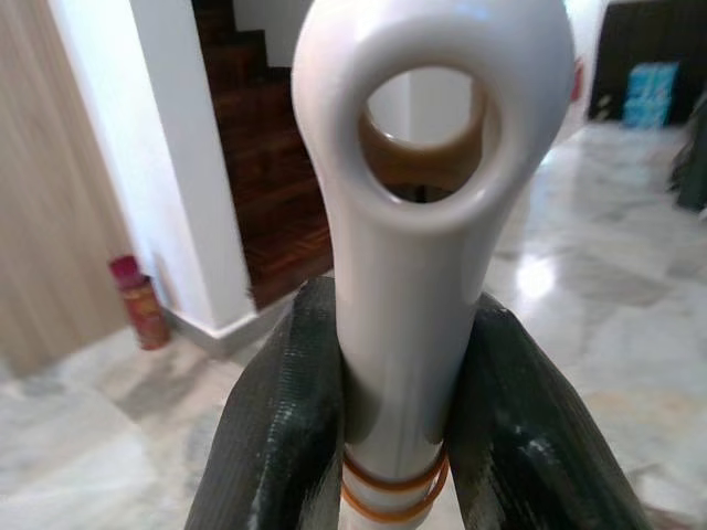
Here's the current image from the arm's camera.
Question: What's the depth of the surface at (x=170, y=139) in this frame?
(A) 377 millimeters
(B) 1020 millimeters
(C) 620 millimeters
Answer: B

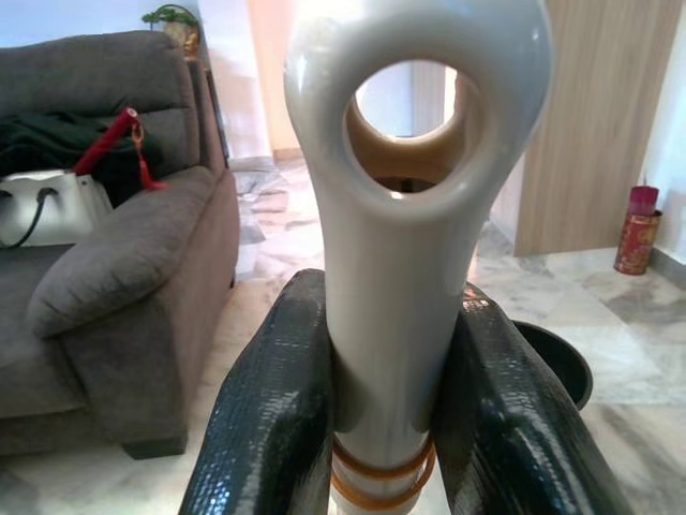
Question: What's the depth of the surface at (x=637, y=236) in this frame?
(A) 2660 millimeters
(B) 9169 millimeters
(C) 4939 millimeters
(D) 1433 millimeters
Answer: D

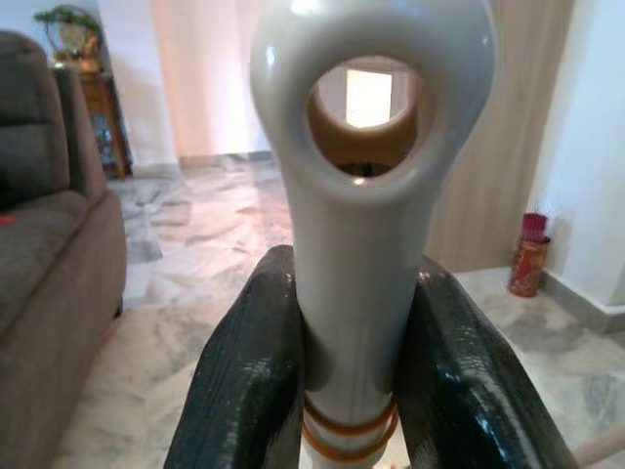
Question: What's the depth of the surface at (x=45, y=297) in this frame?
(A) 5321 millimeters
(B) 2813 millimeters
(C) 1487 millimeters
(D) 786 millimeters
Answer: D

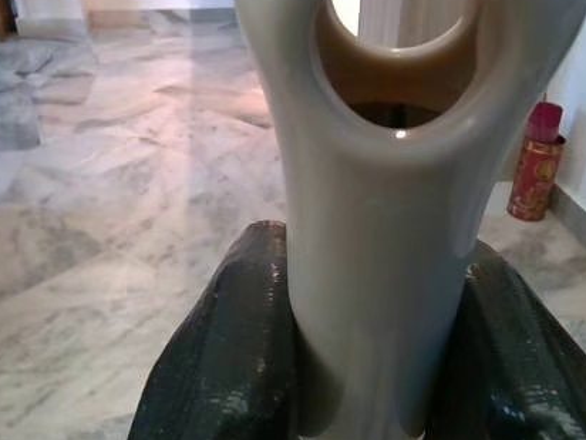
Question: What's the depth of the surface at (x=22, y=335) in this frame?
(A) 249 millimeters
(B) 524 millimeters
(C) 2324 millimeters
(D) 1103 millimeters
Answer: D

